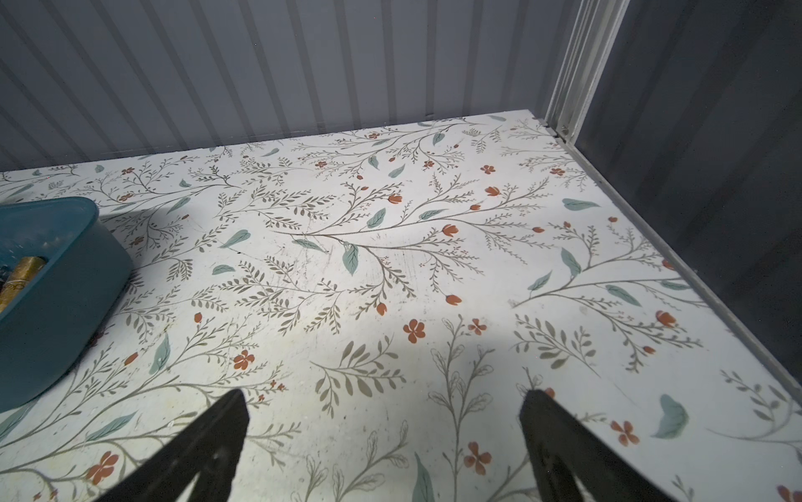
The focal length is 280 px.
1. side-to-side offset of the dark teal plastic storage box at 59,307 from fingertips
Reply in plain English.
The left-right offset of the dark teal plastic storage box at 59,307 with respect to the end effector is 23.8 centimetres left.
2. The dark teal plastic storage box at 59,307 is how far from the camera? Reply in plain English.
The z-distance from the camera to the dark teal plastic storage box at 59,307 is 20.2 centimetres.
